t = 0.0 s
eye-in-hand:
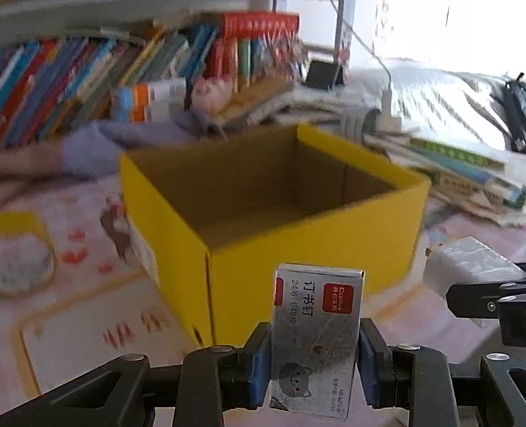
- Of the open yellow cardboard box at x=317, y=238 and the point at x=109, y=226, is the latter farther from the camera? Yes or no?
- Yes.
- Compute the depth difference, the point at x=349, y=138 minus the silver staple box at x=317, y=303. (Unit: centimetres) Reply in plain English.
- From the camera, the point at x=349, y=138 is more distant than the silver staple box at x=317, y=303 by 59.9 centimetres.
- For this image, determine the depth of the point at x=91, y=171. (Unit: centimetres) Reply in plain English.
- Measured from the camera, the point at x=91, y=171 is 63.2 centimetres away.
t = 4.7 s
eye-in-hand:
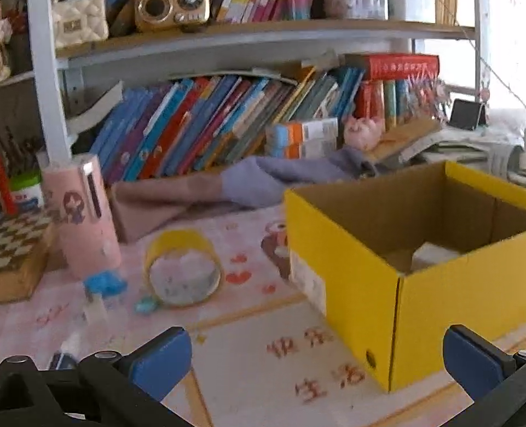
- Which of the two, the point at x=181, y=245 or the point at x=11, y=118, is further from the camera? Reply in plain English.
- Of the point at x=181, y=245 and the point at x=11, y=118, the more distant from the viewpoint is the point at x=11, y=118.
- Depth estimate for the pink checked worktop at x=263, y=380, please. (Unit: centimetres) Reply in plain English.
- The camera is separated from the pink checked worktop at x=263, y=380 by 34.7 centimetres.
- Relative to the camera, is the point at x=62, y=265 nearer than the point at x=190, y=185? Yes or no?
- Yes.
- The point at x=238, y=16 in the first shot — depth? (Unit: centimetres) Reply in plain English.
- Seen from the camera, the point at x=238, y=16 in the first shot lies at a depth of 87.3 centimetres.
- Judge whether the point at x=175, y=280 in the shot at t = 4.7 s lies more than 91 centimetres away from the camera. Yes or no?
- No.
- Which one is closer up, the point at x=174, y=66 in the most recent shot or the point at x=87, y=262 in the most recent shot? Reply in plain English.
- In the comparison between the point at x=174, y=66 in the most recent shot and the point at x=87, y=262 in the most recent shot, the closer to the camera is the point at x=87, y=262 in the most recent shot.
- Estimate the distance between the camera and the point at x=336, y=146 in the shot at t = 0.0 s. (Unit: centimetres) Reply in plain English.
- The point at x=336, y=146 in the shot at t = 0.0 s lies at roughly 46.9 centimetres from the camera.
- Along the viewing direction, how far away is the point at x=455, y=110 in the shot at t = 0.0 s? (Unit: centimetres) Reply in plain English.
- Looking through the camera, the point at x=455, y=110 in the shot at t = 0.0 s is about 138.5 centimetres away.
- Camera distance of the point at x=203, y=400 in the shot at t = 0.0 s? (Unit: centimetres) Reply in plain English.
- The picture puts the point at x=203, y=400 in the shot at t = 0.0 s at a depth of 7.6 centimetres.
